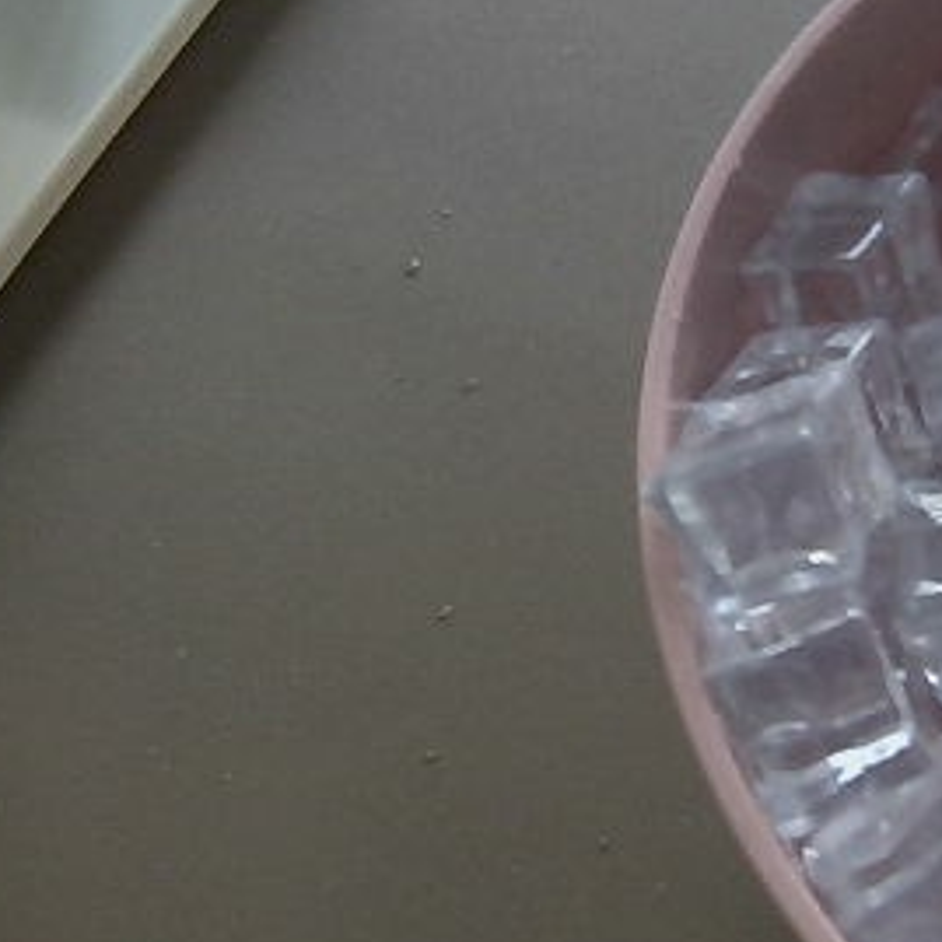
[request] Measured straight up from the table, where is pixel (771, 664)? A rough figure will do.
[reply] It's 3 in up.
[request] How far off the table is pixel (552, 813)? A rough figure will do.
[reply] Its height is 0 in.
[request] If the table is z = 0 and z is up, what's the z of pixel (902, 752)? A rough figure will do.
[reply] It's 3 in up.
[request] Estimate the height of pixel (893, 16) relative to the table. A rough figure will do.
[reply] It's 4 in up.
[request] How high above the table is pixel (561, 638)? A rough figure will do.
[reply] Its height is 0 in.
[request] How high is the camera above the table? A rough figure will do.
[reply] It's 11 in up.
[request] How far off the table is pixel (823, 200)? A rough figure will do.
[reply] It's 3 in up.
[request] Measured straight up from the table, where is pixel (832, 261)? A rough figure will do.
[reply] Its height is 3 in.
